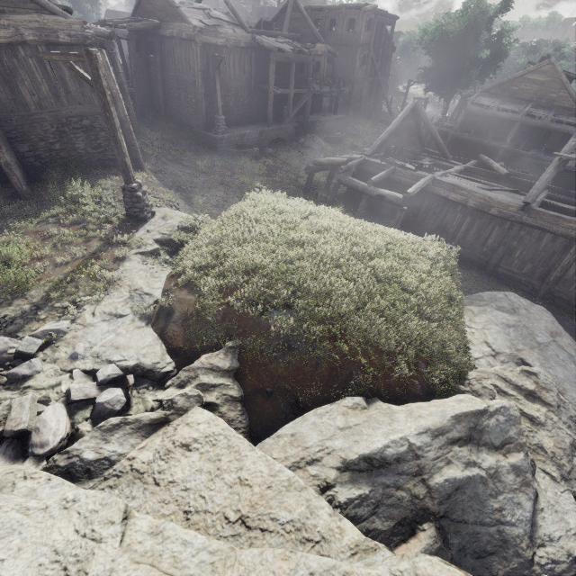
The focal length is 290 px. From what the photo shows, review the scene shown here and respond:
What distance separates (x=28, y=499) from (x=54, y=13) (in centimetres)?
1597

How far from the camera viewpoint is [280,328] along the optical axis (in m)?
6.84

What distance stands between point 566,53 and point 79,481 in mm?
85994

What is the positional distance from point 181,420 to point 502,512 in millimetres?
6198

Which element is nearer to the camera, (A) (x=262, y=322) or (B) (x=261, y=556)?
(B) (x=261, y=556)

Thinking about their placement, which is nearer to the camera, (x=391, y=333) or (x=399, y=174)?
(x=391, y=333)

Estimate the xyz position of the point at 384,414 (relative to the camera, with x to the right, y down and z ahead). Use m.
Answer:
(1.99, 2.60, 5.92)

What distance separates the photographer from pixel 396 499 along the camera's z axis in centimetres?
505

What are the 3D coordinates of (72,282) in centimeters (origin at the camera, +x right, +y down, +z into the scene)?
(-575, -16, 768)

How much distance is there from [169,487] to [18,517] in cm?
188

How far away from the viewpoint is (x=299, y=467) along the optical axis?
17.0 ft

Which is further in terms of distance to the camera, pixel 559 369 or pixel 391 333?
pixel 559 369

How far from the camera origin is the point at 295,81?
2681cm

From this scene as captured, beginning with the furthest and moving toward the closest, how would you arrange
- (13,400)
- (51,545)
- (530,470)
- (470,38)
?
(470,38) → (530,470) → (13,400) → (51,545)

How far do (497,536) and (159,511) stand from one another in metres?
5.86

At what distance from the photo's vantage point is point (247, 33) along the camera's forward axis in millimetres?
21453

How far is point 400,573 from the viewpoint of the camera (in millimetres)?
3469

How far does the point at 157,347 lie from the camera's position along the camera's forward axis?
6918 mm

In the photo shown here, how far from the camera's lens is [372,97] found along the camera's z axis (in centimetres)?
3500

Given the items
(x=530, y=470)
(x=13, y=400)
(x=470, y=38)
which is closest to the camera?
(x=13, y=400)

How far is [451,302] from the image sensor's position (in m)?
8.55

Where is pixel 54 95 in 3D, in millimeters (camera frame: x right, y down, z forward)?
(-9700, -7980, 11961)

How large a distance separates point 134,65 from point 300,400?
1048 inches
